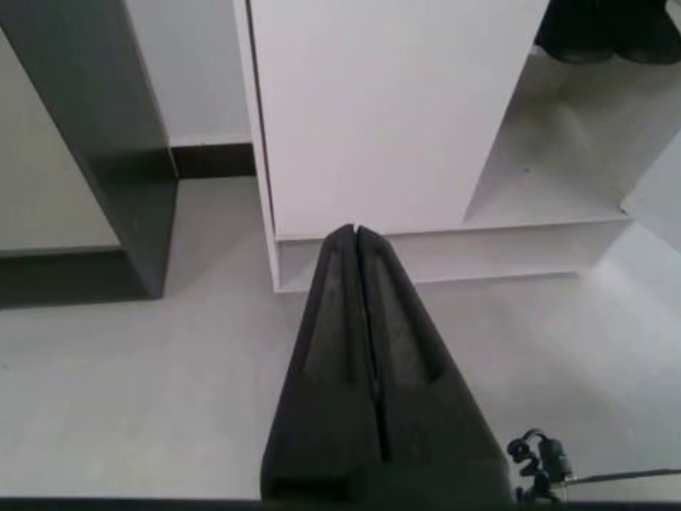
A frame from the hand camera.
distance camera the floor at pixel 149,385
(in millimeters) 566 mm from the camera.
